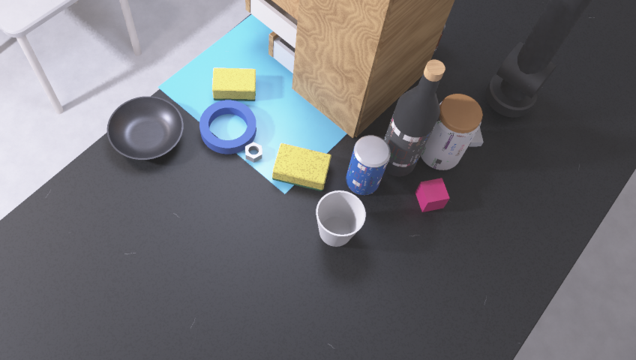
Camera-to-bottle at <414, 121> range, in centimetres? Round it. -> Approximately 104 centimetres.
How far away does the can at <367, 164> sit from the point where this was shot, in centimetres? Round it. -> Approximately 108 centimetres.
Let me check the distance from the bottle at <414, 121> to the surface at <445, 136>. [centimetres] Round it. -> Approximately 11 centimetres.
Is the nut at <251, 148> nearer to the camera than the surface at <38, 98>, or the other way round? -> The nut at <251, 148>.
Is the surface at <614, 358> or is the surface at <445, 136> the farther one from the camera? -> The surface at <614, 358>.
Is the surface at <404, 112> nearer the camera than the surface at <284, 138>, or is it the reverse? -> The surface at <404, 112>.
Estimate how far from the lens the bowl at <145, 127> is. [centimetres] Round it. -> Approximately 121 centimetres.
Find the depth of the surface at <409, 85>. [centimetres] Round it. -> Approximately 130 centimetres.
